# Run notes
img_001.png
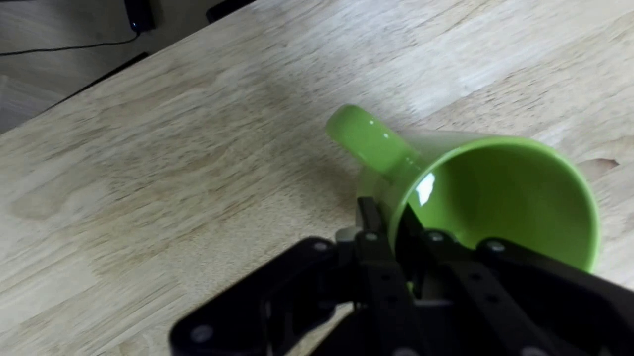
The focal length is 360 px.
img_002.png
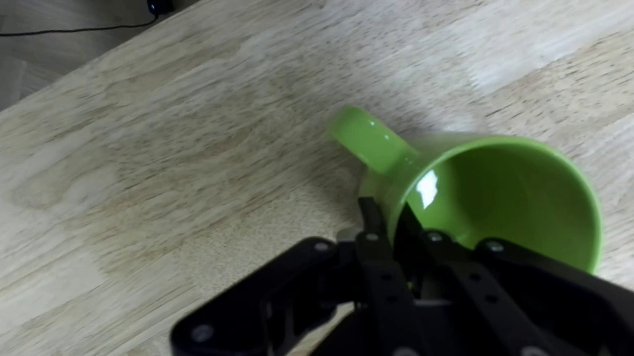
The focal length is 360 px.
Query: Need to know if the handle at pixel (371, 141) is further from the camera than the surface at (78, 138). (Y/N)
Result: N
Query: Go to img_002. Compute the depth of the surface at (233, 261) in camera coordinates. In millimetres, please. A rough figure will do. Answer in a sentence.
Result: The surface at (233, 261) is at a depth of 253 mm.
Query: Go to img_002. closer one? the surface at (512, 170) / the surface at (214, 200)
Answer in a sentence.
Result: Of the surface at (512, 170) and the surface at (214, 200), the camera is closer to the surface at (512, 170).
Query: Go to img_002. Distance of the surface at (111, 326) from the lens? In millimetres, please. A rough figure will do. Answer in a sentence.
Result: The image puts the surface at (111, 326) at a depth of 262 mm.
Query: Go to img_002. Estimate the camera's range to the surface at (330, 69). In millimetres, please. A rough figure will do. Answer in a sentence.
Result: The distance from the camera to the surface at (330, 69) is 237 mm.
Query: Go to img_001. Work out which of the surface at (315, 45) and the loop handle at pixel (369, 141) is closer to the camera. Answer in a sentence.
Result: Of the surface at (315, 45) and the loop handle at pixel (369, 141), the one in front from the camera's view is the loop handle at pixel (369, 141).
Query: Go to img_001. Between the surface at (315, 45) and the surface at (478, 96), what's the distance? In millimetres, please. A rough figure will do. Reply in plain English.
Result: Straight-line distance, the surface at (315, 45) to the surface at (478, 96): 132 mm.
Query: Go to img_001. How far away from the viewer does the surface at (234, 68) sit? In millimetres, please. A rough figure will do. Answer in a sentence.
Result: Measured from the camera, the surface at (234, 68) is 282 mm away.
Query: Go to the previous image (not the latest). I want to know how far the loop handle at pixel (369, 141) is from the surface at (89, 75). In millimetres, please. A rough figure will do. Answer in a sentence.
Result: The vector from the loop handle at pixel (369, 141) to the surface at (89, 75) has a length of 1097 mm.
